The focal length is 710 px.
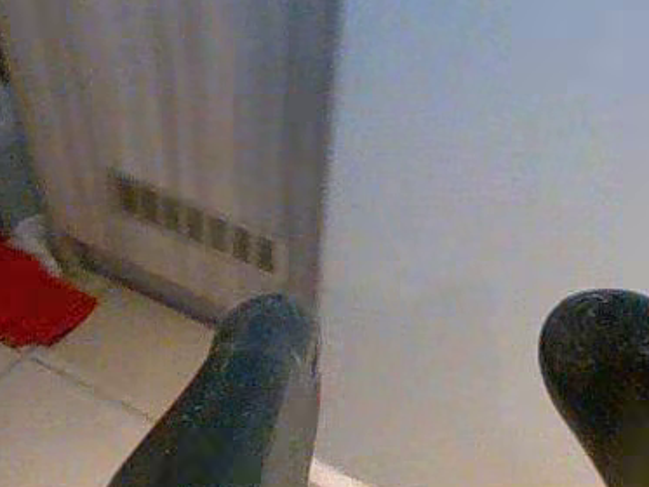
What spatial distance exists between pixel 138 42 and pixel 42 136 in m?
0.234

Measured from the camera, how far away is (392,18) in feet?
1.424

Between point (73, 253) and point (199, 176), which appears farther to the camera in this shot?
point (73, 253)

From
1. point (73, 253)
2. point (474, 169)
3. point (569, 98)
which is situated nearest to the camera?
point (569, 98)

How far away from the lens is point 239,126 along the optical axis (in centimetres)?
76.7

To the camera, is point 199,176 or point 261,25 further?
point 199,176

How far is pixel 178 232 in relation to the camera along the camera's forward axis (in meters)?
0.901

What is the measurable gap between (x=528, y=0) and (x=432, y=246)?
187 mm

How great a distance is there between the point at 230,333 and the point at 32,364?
3.148 ft

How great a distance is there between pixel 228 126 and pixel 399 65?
1.175ft

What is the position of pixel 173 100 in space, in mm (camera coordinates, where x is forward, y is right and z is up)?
(797, -162, 155)

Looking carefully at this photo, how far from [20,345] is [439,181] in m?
0.711

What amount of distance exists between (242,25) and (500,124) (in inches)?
13.63

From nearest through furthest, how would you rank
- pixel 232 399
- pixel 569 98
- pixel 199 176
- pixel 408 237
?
pixel 232 399
pixel 569 98
pixel 408 237
pixel 199 176

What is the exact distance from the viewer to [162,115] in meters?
0.817

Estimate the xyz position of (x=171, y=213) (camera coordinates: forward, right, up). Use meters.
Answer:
(0.889, -0.184, 0.036)

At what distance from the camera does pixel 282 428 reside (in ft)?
0.241

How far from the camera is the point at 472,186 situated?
1.528 ft

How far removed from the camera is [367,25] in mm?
445

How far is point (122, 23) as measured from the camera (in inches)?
30.58

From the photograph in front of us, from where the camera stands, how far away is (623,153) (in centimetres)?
40.0

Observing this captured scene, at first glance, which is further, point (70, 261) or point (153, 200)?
point (70, 261)

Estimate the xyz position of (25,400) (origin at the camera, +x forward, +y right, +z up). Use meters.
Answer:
(0.918, -0.372, -0.198)
